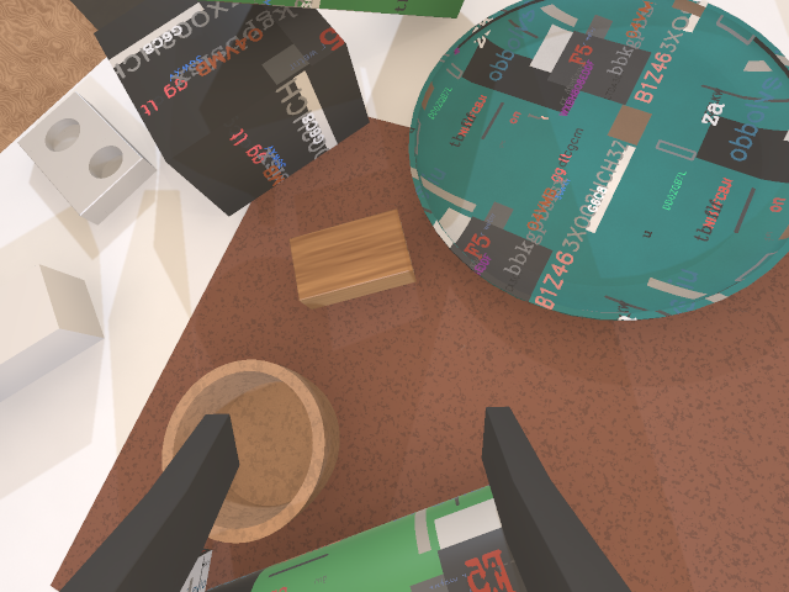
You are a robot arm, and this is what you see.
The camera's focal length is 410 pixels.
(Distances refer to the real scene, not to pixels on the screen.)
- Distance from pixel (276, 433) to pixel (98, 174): 196 mm
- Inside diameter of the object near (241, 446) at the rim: 60 mm
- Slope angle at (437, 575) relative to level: 26 deg
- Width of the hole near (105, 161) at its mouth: 22 mm
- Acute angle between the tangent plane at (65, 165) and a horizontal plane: 0 deg
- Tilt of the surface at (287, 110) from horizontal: 90 deg
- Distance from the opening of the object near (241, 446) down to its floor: 30 mm
